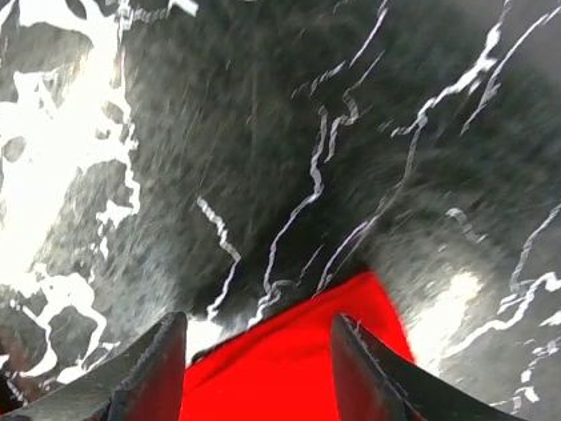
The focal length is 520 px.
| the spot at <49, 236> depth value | 6 inches |
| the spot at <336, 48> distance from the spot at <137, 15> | 2 inches |
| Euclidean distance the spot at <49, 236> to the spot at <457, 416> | 5 inches |
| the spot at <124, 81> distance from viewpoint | 6 inches |
